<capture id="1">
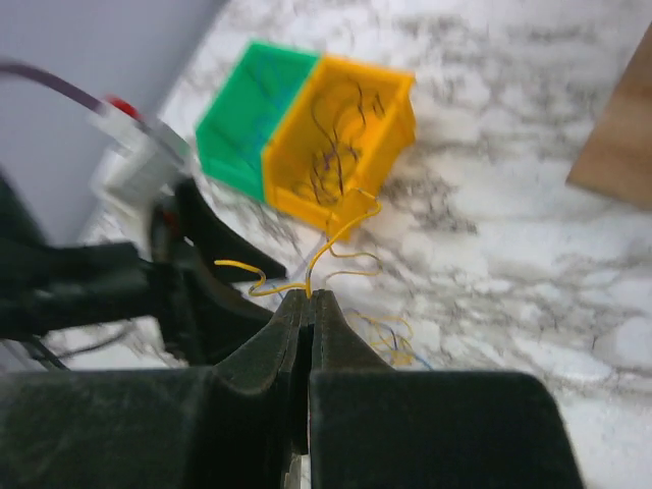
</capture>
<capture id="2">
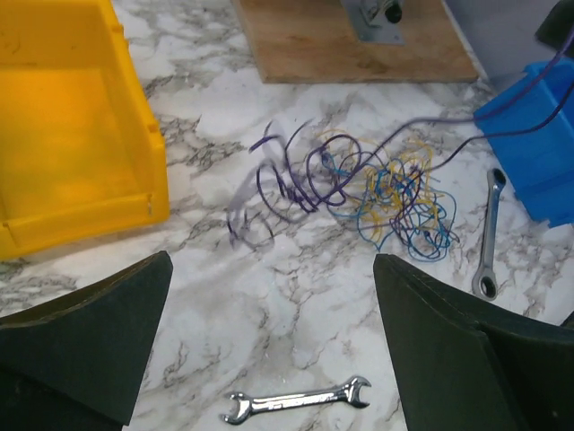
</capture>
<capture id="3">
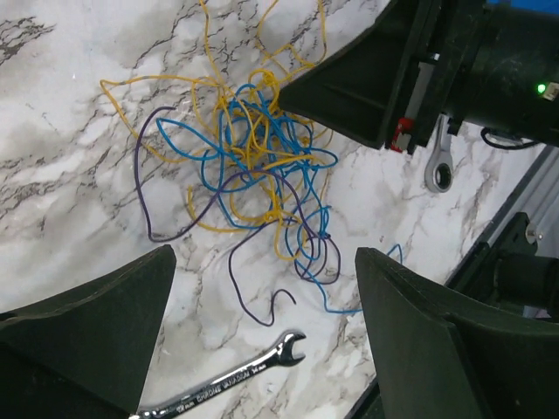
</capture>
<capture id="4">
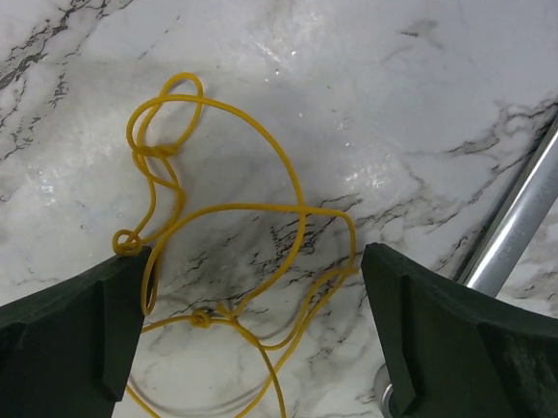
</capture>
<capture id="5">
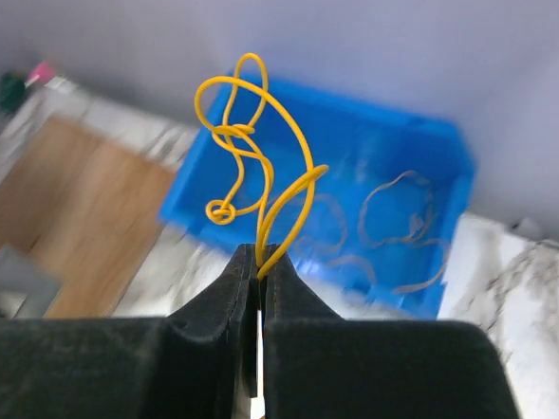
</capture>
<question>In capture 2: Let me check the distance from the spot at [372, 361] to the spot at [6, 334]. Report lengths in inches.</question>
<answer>About 13.9 in</answer>
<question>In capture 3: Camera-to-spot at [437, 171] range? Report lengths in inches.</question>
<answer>About 14.4 in</answer>
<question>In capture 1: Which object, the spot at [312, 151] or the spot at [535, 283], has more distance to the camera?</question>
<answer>The spot at [312, 151]</answer>
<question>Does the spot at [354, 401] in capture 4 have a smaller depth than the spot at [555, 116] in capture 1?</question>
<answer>Yes</answer>
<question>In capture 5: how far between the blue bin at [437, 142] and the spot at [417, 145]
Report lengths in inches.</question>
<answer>About 0.8 in</answer>
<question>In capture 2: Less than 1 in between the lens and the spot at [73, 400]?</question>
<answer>No</answer>
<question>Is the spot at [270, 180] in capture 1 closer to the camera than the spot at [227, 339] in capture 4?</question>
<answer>No</answer>
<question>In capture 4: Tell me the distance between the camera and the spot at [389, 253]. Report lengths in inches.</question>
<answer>About 5.1 in</answer>
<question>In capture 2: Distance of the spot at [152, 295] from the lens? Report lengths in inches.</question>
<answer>About 5.0 in</answer>
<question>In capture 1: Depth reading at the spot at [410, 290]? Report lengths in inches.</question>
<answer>About 16.4 in</answer>
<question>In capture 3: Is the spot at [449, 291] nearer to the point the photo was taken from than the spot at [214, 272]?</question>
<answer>Yes</answer>
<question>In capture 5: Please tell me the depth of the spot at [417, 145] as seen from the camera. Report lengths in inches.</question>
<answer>About 12.6 in</answer>
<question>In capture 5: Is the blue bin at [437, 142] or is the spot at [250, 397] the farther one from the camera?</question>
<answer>The blue bin at [437, 142]</answer>
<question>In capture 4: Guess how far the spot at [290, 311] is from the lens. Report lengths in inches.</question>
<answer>About 6.5 in</answer>
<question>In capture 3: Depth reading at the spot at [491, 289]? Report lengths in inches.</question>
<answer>About 16.8 in</answer>
